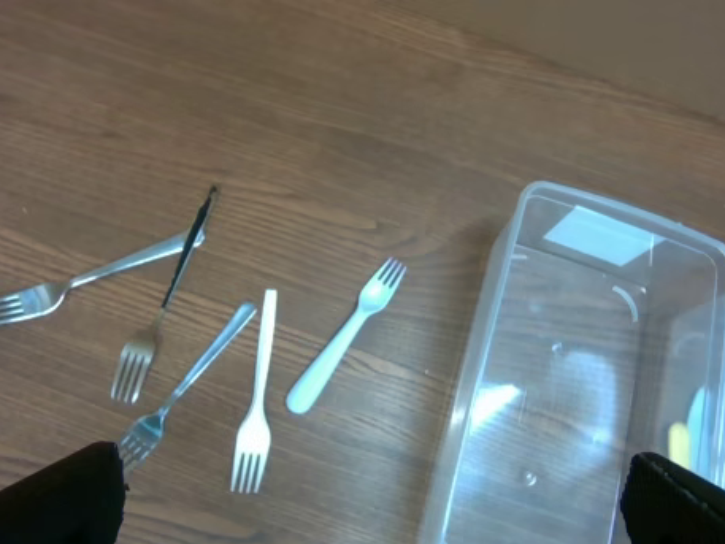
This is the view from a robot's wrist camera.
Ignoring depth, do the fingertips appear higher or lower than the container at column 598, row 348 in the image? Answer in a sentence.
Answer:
In the image, the fingertips appear lower than the container at column 598, row 348.
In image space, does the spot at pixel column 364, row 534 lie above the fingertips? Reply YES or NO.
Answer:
NO.
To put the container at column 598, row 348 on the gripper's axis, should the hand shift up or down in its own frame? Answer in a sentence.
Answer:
Move down.
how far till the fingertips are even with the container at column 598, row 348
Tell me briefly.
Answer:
Close to 33.7 cm.
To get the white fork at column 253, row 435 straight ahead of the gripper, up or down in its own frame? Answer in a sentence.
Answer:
Shift down.
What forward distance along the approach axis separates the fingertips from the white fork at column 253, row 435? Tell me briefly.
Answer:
Looks like 25.4 cm.
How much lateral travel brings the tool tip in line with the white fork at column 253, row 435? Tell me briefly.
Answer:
Looks like 10.1 cm left.
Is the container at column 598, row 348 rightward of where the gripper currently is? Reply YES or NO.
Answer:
YES.
